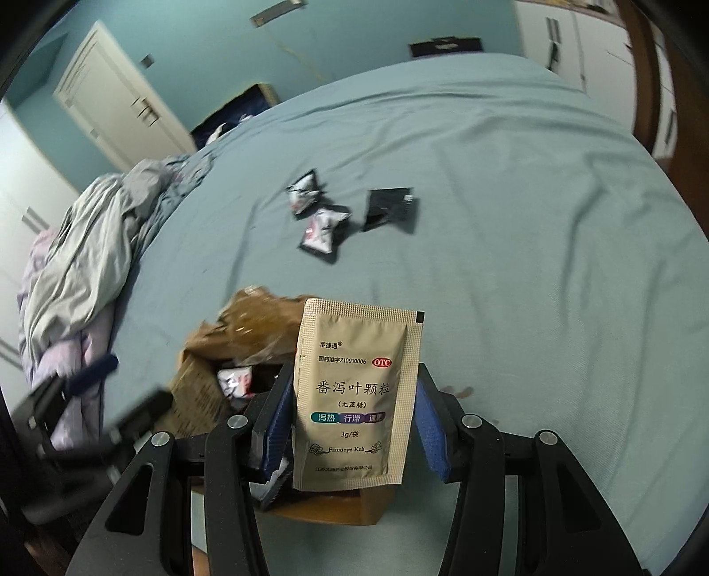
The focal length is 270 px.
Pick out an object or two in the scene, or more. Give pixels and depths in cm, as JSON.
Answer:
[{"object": "tan sachet", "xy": [355, 395], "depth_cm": 9.6}]

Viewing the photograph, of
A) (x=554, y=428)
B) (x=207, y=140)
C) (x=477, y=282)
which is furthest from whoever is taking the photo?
(x=207, y=140)

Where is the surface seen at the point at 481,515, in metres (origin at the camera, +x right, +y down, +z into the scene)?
(0.028, 0.046, 0.041)

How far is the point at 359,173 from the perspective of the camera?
364mm

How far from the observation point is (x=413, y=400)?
10.2 cm

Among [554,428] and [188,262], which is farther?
[188,262]

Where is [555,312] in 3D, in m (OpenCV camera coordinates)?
(0.175, 0.010, 0.190)

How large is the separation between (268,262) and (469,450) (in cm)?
32.8

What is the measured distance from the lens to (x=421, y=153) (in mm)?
340

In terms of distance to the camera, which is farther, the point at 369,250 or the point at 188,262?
the point at 188,262

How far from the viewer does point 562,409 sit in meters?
0.155

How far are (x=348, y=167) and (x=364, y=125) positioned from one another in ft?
0.456

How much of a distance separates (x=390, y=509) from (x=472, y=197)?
323 mm

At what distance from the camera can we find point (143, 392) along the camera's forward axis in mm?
326

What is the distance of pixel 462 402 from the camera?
19.3 cm

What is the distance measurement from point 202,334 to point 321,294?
12.8 centimetres

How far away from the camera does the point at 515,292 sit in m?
0.214

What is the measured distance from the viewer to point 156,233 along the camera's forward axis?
57.8 cm
